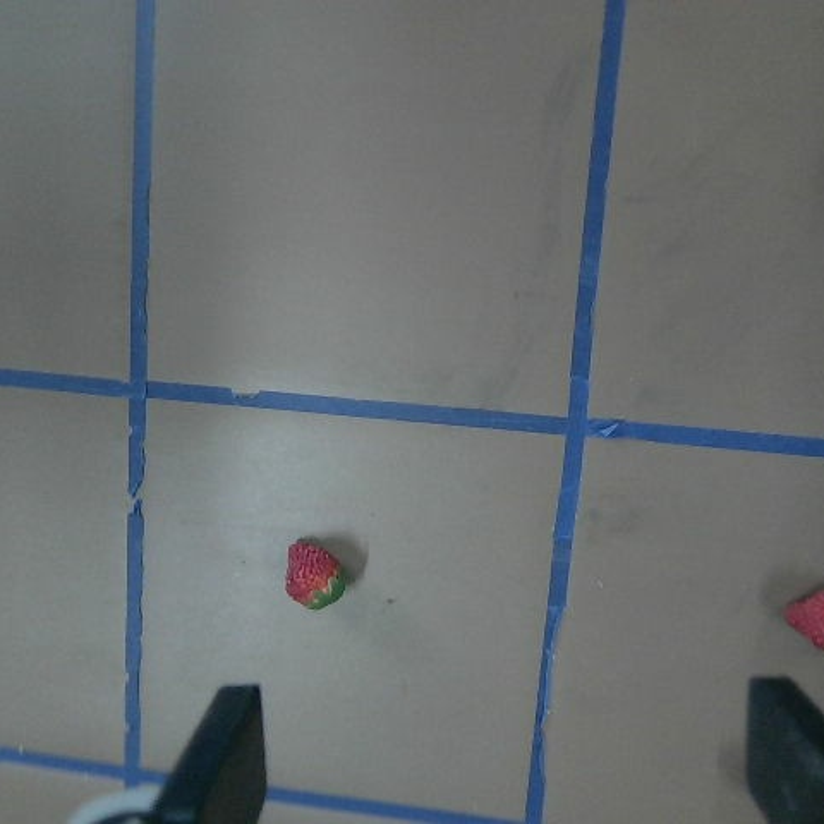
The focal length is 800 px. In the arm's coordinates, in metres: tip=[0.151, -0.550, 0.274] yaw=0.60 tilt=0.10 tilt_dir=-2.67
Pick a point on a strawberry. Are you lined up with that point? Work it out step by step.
Strawberry: pixel (313, 575)
Spot straight below the gripper: (520, 474)
Error right in the picture ≈ -0.110 m
Error up in the picture ≈ -0.049 m
Picture right, in the arm's axes = (cos(yaw), sin(yaw)) = (cos(0.60), sin(0.60)) = (0.825, 0.565)
Picture up, in the arm's axes = (-sin(yaw), cos(yaw)) = (-0.565, 0.825)
Move = error right × picture right + error up × picture up = -0.110 × (0.825, 0.565) + (-0.049) × (-0.565, 0.825) = (-0.063, -0.103) m
Target = tip + move = (0.151, -0.550) + (-0.063, -0.103) = (0.088, -0.653) m
Length of the move = √((-0.063)² + (-0.103)²) = 0.121 m
Lined up (within 0.02 m)? 0.121 ≥ 0.02, so no
